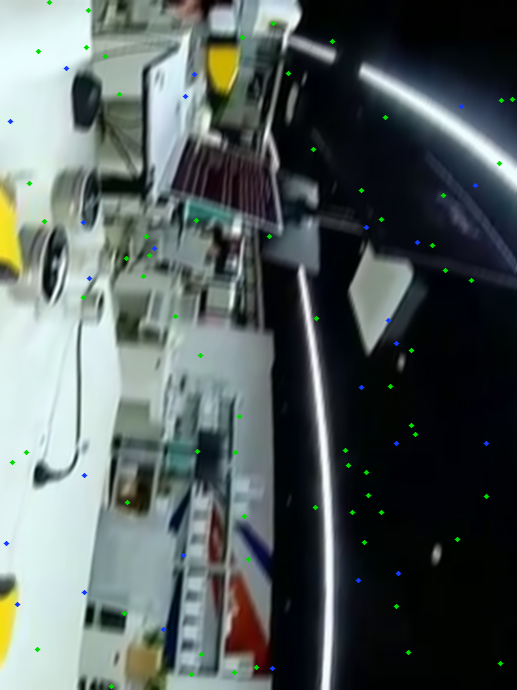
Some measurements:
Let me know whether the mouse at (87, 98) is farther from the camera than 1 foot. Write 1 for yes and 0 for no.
1
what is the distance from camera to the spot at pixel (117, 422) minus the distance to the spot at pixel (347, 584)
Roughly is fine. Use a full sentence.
Subtracting the depth of the spot at pixel (347, 584) from that of the spot at pixel (117, 422) gives 3 feet.
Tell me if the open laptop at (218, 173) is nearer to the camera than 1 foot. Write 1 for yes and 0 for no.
0
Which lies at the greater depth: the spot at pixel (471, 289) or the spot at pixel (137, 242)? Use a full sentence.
Looking at the spot at pixel (471, 289) and the spot at pixel (137, 242), the one further back is the spot at pixel (137, 242).
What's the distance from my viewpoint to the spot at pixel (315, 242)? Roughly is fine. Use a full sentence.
In this image, the depth of the spot at pixel (315, 242) is roughly 7 feet.
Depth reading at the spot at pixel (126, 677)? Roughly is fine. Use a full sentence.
The spot at pixel (126, 677) lies at roughly 6 feet from the camera.
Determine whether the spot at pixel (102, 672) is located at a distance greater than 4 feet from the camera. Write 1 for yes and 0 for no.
1
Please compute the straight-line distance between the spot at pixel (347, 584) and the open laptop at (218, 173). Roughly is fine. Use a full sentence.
Measured in 3D, the distance from the spot at pixel (347, 584) to the open laptop at (218, 173) is 12 feet.
